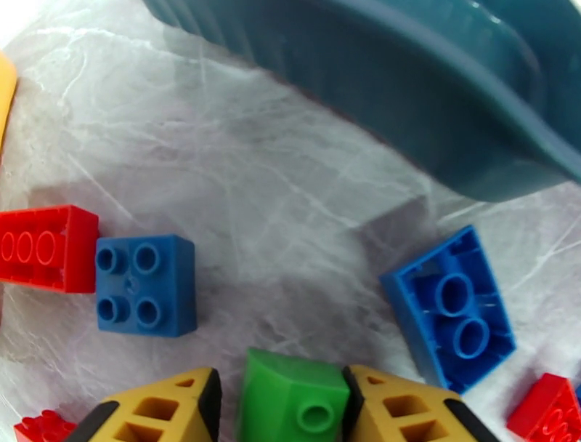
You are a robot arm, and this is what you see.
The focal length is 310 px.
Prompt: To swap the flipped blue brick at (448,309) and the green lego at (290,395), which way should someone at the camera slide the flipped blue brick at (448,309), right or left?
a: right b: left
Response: b

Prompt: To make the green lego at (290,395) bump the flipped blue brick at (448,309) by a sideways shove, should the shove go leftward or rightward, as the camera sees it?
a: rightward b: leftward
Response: a

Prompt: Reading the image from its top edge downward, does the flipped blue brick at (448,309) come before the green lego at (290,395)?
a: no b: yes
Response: b

